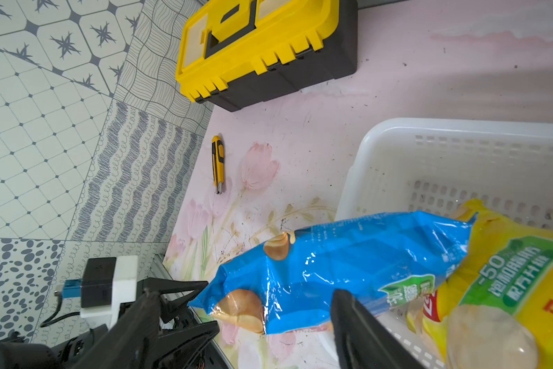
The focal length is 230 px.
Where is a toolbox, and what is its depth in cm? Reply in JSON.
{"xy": [270, 39], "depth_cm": 35.6}
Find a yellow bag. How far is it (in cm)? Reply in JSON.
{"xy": [501, 319], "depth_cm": 13.8}
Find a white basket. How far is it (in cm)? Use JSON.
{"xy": [426, 164], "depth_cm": 30.8}
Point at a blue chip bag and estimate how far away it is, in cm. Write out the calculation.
Position in the image: (386, 256)
Opposite edges: (195, 298), (467, 247)
Apparent size = √((467 − 195)² + (298 − 247)²) = 277 px
Physical size ≈ 20.9 cm
Distance = focal length × physical size ÷ apparent size = 230 × 20.9 ÷ 277 = 17.4 cm
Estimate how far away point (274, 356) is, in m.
0.420
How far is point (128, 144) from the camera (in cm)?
63.0
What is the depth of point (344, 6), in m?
0.346
